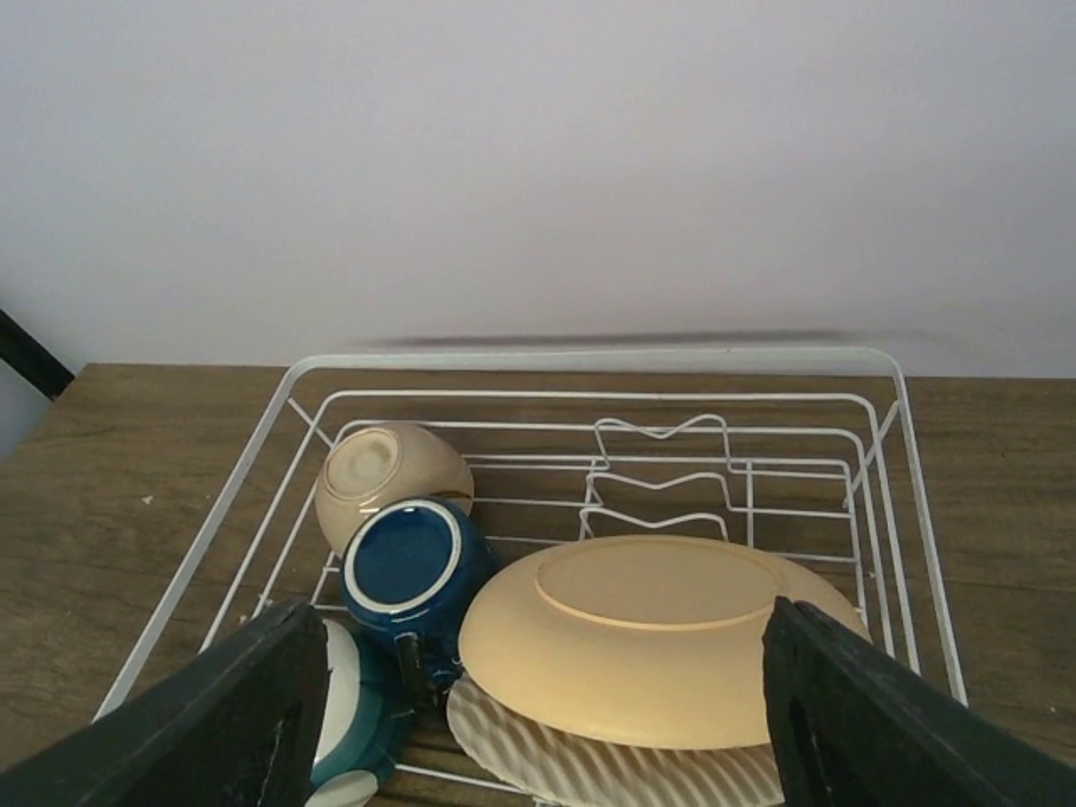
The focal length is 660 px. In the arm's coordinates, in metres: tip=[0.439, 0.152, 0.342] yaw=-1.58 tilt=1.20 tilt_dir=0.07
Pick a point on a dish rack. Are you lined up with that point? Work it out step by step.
Dish rack: at (779, 449)
Where the gripper would land if lowered straight down: below the picture
Gap right in the picture ≈ 0.108 m
Gap up in the picture ≈ 0.264 m
Picture right, in the arm's axes = (cos(yaw), sin(yaw)) = (cos(-1.58), sin(-1.58)) = (-0.009, -1.000)
Picture up, in the arm's axes = (-sin(yaw), cos(yaw)) = (1.000, -0.009)
Move = gap right * picture right + gap up * picture up = 0.108 * (-0.009, -1.000) + 0.264 * (1.000, -0.009) = (0.263, -0.110) m
Target = tip + move = (0.439, 0.152) + (0.263, -0.110) = (0.702, 0.042) m
Length of the move = sqrt(0.263^2 + (-0.110)^2) = 0.285 m
Lined up (within 0.02 m)? 0.285 >= 0.02, so no
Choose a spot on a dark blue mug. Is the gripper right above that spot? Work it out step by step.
Dark blue mug: at (416, 564)
Where the gripper would land if lowered straight down: below the picture
Gap right in the picture ≈ -0.119 m
Gap up in the picture ≈ 0.144 m
Picture right, in the arm's axes = (cos(yaw), sin(yaw)) = (cos(-1.58), sin(-1.58)) = (-0.009, -1.000)
Picture up, in the arm's axes = (-sin(yaw), cos(yaw)) = (1.000, -0.009)
Move = gap right * picture right + gap up * picture up = -0.119 * (-0.009, -1.000) + 0.144 * (1.000, -0.009) = (0.145, 0.118) m
Target = tip + move = (0.439, 0.152) + (0.145, 0.118) = (0.584, 0.270) m
Length of the move = sqrt(0.145^2 + 0.118^2) = 0.187 m
Lined up (within 0.02 m)? 0.187 >= 0.02, so no
